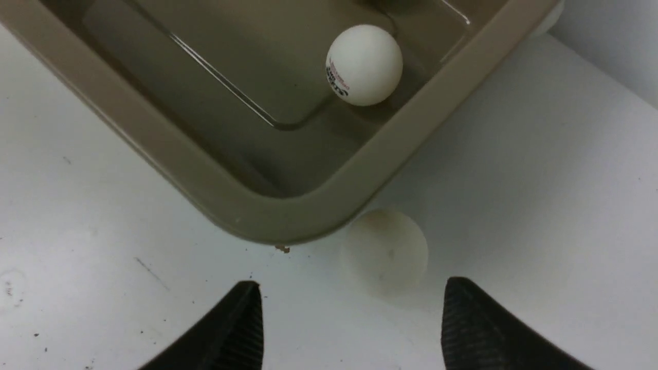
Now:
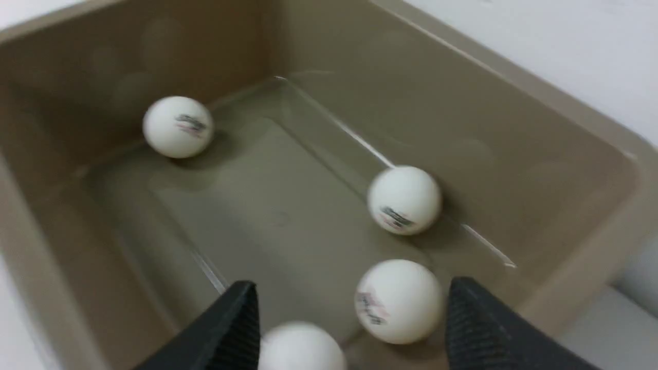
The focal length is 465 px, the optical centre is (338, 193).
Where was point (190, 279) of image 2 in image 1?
[161, 57]
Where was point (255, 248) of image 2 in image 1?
[221, 23]
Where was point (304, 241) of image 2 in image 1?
[268, 13]
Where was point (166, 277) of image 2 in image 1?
[136, 56]
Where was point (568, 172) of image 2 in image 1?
out of view
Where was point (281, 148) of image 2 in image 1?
out of view
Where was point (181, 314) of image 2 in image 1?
[160, 89]
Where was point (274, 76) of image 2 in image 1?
out of view
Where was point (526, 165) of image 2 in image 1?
out of view
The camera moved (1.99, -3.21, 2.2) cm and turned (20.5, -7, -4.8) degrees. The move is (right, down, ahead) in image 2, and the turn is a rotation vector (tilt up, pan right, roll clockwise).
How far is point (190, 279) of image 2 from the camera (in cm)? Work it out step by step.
Match in image 1: (161, 57)
Lens distortion: small
Without the rotation = (161, 57) rotated by (-20.5, 7, 4.8) degrees = (234, 218)
Parallax in y = 218 − 279 = -61 px
Pixels from centre = 218 − 193 = 25 px
Depth = (focal length × move down − pixels from centre × move ahead) ÷ parallax = (465 × (-3.21) − 25 × 2.2) ÷ (-61) = (-1492.65 − 55) ÷ (-61) = -1547.65 ÷ (-61) = 25.4 cm
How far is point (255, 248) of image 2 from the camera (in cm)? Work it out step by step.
Match in image 1: (221, 23)
Lens distortion: small
Without the rotation = (221, 23) rotated by (-20.5, 7, 4.8) degrees = (292, 192)
Parallax in y = 192 − 248 = -56 px
Pixels from centre = 192 − 193 = -1 px
Depth = (focal length × move down − pixels from centre × move ahead) ÷ parallax = (465 × (-3.21) − (-1) × 2.2) ÷ (-56) = (-1492.65 − (-2.2)) ÷ (-56) = -1490.45 ÷ (-56) = 26.6 cm
